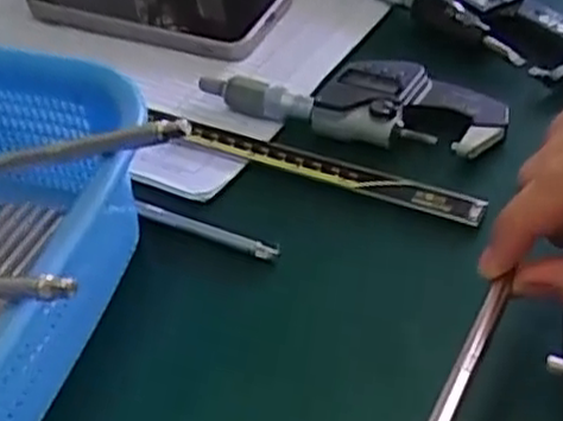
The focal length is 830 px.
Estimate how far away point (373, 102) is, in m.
0.43
